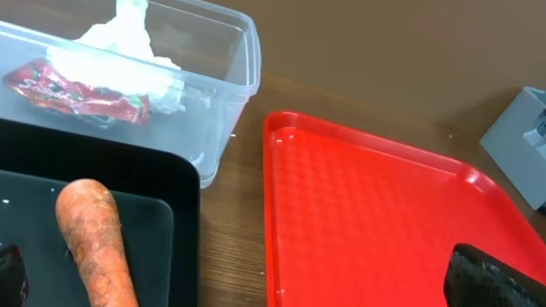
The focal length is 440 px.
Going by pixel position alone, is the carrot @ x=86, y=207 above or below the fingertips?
above

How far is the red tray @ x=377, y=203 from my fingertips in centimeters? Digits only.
36.8

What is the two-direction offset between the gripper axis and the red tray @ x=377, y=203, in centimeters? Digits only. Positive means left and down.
-13.7, +19.9

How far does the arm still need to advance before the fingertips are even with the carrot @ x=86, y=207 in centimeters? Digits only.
14.7

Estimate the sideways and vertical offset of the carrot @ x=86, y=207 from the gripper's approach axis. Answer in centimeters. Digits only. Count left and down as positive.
+9.6, +10.1

